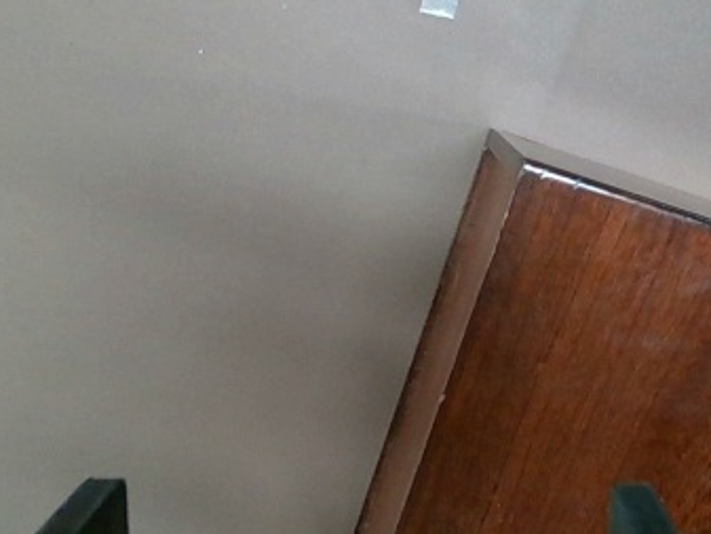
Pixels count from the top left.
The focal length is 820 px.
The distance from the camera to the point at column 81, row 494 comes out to 14.8 centimetres.
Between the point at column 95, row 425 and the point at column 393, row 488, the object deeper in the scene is the point at column 95, row 425.
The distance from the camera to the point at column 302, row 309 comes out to 58.6 centimetres.
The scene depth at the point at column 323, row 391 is 59.9 centimetres.
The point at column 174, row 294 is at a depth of 59.1 centimetres.
